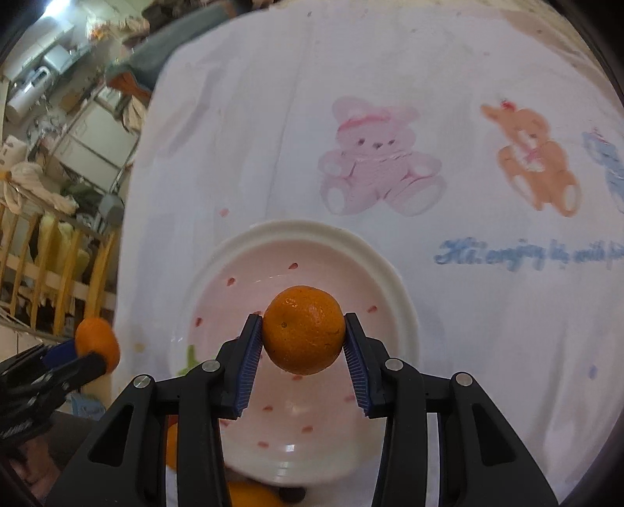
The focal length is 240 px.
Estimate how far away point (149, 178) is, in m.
0.26
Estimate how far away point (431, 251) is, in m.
0.15
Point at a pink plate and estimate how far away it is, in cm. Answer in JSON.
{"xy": [302, 432], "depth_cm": 14.5}
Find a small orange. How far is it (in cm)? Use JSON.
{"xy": [304, 321], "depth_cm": 10.4}
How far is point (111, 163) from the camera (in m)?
1.67
